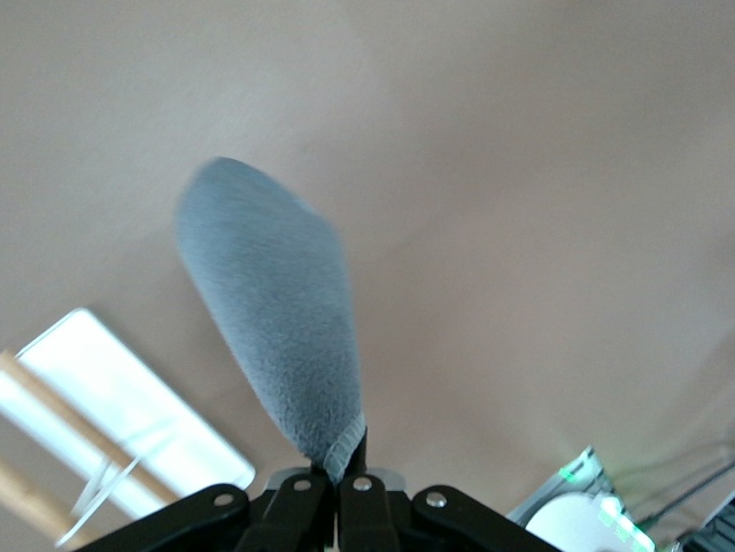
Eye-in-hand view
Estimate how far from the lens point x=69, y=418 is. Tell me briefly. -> About 12.7 inches from the camera.
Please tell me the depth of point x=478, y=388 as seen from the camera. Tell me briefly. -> Close to 21.0 inches.
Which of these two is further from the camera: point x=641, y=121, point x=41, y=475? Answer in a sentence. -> Point x=641, y=121, it's more distant.
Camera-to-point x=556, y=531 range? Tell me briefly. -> About 21.3 inches.
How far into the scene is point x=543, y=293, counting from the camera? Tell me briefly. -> Close to 21.4 inches.
